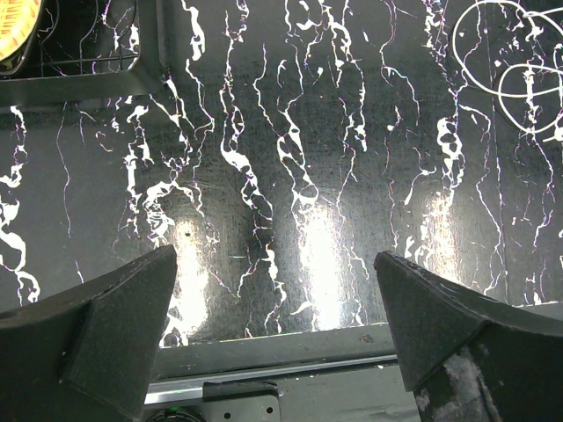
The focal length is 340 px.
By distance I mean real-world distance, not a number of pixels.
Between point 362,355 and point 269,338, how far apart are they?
3.88 inches

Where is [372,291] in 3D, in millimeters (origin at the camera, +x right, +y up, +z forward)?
(90, -78, 344)

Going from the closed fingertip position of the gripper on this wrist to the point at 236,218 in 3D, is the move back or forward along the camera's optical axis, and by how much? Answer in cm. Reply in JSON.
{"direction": "forward", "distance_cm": 18.4}

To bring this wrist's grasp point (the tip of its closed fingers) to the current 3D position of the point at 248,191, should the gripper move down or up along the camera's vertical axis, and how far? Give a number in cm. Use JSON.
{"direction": "up", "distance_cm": 4.2}

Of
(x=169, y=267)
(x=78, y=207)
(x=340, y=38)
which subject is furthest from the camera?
(x=340, y=38)

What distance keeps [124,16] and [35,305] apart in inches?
13.26

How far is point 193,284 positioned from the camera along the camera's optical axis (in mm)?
330

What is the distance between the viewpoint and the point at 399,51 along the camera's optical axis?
1.141 ft

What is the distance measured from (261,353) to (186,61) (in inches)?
11.68

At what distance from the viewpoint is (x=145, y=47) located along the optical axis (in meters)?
0.272

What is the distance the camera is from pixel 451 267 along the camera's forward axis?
350 mm

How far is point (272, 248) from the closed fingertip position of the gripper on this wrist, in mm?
187

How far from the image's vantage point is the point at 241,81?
13.18 inches

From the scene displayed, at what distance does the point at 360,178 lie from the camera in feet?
1.126

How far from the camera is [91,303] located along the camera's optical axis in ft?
0.268

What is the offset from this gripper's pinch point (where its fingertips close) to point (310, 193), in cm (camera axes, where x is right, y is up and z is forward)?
(2.9, 3.9, 19.0)

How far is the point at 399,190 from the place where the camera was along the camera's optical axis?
0.346 m

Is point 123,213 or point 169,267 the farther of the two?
point 123,213

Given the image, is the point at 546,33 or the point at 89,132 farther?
the point at 546,33

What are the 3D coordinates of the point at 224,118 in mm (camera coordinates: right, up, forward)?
(-56, 93, 333)

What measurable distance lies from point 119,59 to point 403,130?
28.6 cm

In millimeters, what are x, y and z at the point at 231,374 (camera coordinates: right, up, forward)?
(-51, -160, 339)

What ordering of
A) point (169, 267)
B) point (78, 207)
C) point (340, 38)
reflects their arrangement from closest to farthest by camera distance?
point (169, 267) → point (78, 207) → point (340, 38)

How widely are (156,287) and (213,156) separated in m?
0.226

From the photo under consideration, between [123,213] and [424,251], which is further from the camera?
[424,251]

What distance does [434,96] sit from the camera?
35.0 centimetres

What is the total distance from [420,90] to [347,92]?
3.02 inches
